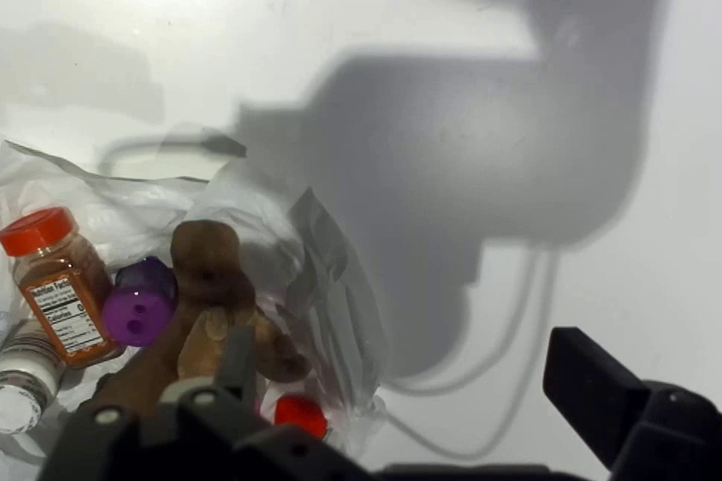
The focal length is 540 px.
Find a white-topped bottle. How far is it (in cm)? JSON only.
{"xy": [22, 381], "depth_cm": 34.0}
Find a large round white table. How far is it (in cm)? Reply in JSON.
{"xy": [714, 222], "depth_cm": 43.6}
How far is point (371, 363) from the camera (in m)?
0.403
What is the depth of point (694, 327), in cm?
48.1
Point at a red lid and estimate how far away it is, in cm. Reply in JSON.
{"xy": [38, 230], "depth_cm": 34.0}
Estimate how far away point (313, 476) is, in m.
0.085
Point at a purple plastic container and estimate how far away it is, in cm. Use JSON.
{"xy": [141, 303], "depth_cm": 34.9}
